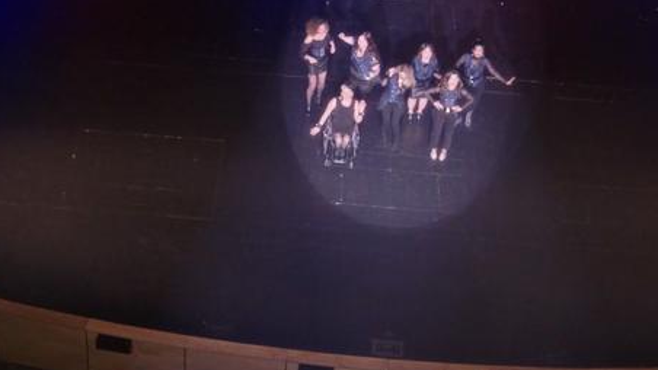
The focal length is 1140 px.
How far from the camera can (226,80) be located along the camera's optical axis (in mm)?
9196

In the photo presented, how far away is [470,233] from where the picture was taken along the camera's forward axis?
803 cm

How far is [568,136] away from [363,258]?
219 cm

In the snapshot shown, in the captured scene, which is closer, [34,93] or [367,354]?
[367,354]

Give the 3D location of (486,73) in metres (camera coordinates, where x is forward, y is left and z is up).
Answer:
(8.48, -1.17, 0.82)

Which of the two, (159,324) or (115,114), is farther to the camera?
(115,114)

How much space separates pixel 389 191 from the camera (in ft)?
27.1

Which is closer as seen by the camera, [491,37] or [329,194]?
[329,194]

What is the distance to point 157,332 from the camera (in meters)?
7.09

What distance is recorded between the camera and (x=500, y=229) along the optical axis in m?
8.10

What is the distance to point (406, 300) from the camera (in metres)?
7.59

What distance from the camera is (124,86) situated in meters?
9.03

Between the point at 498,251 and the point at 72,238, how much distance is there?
2.94 meters

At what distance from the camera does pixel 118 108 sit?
880 cm

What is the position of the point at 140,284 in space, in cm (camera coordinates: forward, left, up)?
(757, 125, -66)

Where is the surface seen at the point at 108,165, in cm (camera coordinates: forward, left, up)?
(832, 161, 14)

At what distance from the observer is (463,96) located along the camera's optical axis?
818 centimetres

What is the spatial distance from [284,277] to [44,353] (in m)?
1.64

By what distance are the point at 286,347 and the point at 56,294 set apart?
157 centimetres

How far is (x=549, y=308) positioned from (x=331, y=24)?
348 centimetres

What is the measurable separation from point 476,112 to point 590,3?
243 cm
